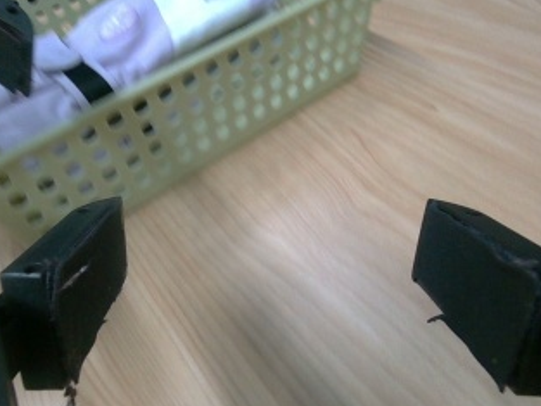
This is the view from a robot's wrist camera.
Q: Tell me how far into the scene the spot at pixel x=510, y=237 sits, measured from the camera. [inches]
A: 3.0 inches.
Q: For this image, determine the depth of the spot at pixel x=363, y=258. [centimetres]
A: I'd estimate 20.8 centimetres.
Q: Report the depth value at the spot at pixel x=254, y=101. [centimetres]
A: It's about 23.9 centimetres away.
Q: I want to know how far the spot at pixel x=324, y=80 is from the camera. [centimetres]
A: Looks like 27.7 centimetres.
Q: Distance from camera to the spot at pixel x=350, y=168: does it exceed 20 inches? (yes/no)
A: no
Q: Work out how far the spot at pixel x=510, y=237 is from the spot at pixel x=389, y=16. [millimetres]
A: About 338 millimetres.
